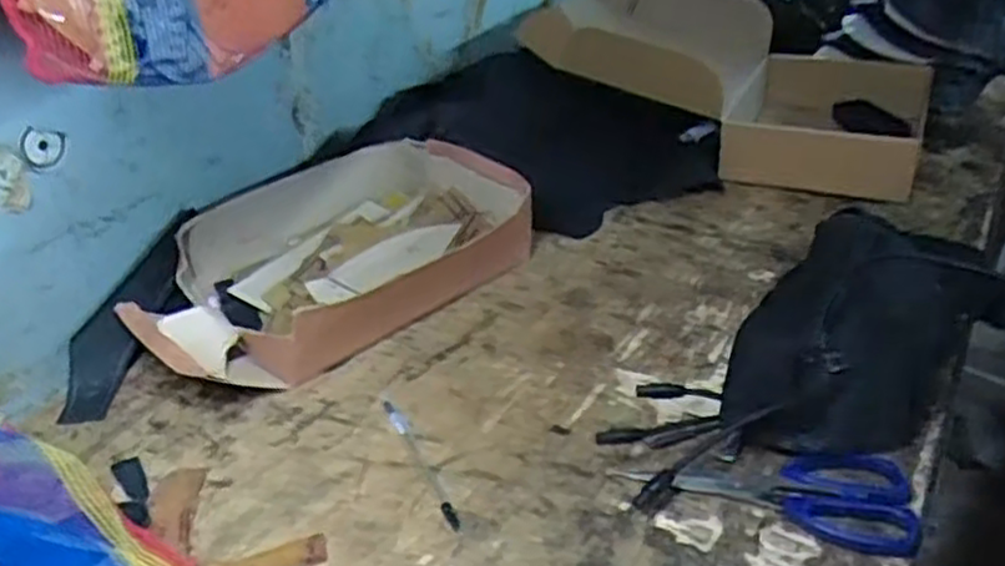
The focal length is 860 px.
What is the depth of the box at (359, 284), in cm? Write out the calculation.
Edges: (152, 353), (517, 173)
Real size parallel to the image plane ≈ 36.8 cm
Apparent size = sqrt((517 - 152)^2 + (353 - 173)^2) = 407 px
Distance = focal length * real size / apparent size = 860 * 36.8 / 407 = 77.8 cm
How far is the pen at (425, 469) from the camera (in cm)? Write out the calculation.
Edges: (385, 399), (460, 528)
Real size parallel to the image plane ≈ 10.6 cm
Apparent size = sqrt((460 - 385)^2 + (528 - 399)^2) = 149 px
Distance = focal length * real size / apparent size = 860 * 10.6 / 149 = 61.2 cm
